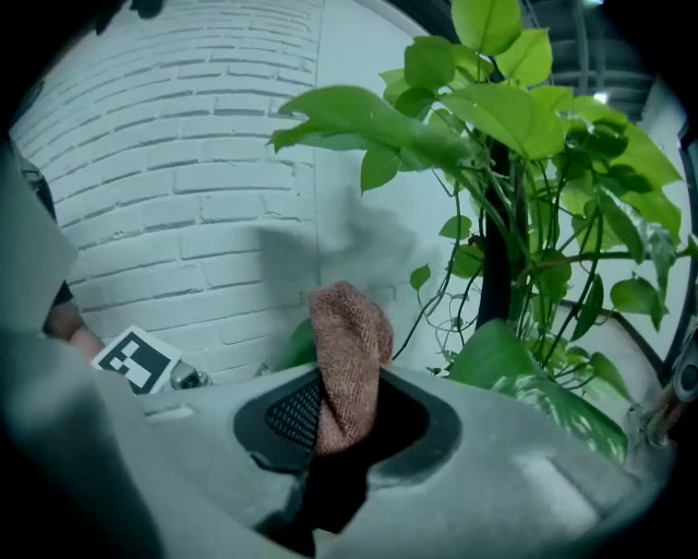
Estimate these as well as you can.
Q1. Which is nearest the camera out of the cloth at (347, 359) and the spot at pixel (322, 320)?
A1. the cloth at (347, 359)

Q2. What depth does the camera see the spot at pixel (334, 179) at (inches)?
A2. 14.3 inches

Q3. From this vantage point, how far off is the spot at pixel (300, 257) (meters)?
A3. 0.360 meters

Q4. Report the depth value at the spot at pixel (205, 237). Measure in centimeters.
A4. 25.1 centimeters

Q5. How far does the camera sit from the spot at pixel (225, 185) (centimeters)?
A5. 25.0 centimeters

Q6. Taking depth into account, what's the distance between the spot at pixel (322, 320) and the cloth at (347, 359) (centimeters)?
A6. 3.1 centimeters

